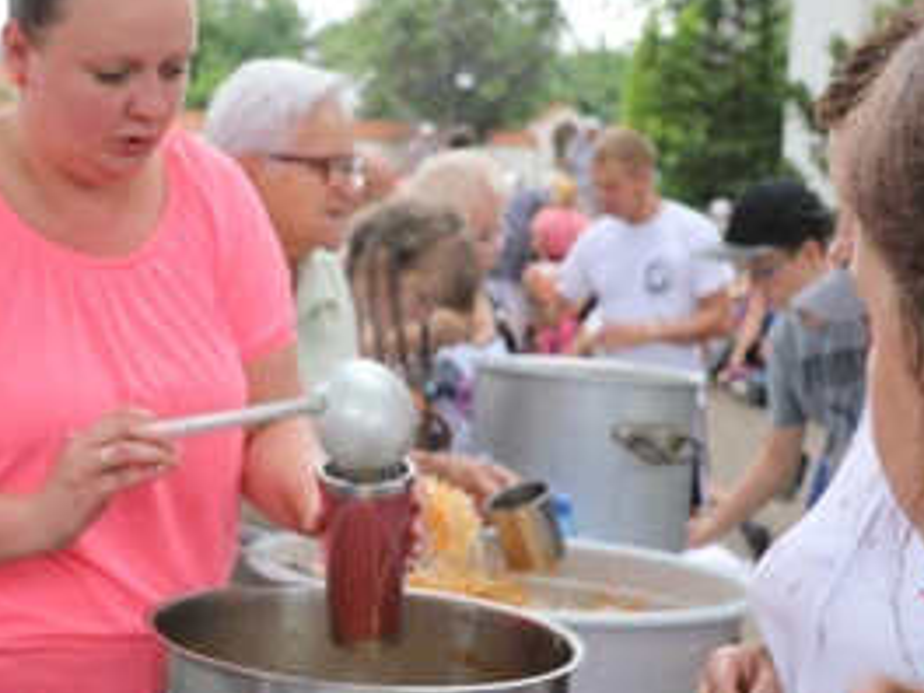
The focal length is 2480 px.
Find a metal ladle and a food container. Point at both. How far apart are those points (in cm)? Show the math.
Metal ladle: pixel (337, 418), depth: about 249.3 cm
Food container: pixel (617, 642), depth: about 267.4 cm
Difference across the image: about 39.0 cm
Depth difference = 267.4 - 249.3 = 18.1 cm
Distance = sqrt(difference across the image^2 + depth difference^2) = sqrt(39.0^2 + 18.1^2) = 43.0 cm
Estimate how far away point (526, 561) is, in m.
3.100
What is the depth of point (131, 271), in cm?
253.9
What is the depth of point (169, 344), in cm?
255.4
